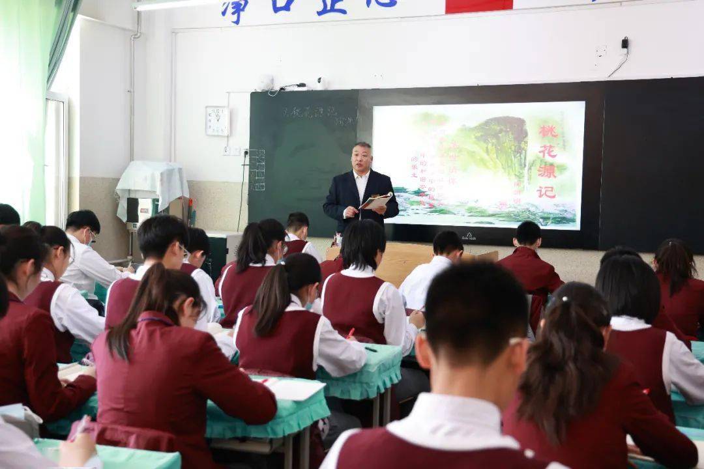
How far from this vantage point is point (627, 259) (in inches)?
88.5

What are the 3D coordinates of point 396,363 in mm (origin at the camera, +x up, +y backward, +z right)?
(-546, -2781, 186)

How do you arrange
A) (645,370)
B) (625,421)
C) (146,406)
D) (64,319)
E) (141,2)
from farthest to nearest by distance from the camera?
(141,2) → (64,319) → (645,370) → (146,406) → (625,421)

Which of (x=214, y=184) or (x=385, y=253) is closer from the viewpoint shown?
(x=385, y=253)

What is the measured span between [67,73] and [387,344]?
4.90 metres

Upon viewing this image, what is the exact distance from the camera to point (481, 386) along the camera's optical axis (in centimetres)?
96

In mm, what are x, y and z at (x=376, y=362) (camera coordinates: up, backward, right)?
(-507, -2596, 97)

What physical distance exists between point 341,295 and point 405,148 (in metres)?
3.26

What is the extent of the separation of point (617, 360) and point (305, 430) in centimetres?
110

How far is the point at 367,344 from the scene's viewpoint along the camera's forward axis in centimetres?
284

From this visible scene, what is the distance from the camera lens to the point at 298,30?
651cm

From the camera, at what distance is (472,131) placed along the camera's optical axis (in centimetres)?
588

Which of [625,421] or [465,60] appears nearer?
[625,421]

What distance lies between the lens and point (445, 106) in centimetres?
595

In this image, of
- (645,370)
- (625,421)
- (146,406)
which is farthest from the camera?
(645,370)

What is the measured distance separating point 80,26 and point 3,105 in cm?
124

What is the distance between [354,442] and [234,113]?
20.4 ft

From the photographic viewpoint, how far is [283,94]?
6543 mm

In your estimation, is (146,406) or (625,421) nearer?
(625,421)

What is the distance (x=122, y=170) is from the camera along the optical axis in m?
7.01

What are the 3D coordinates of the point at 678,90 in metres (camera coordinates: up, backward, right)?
(1.14, -5.21, 2.59)

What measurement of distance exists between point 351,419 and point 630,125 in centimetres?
389

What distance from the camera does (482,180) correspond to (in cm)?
589
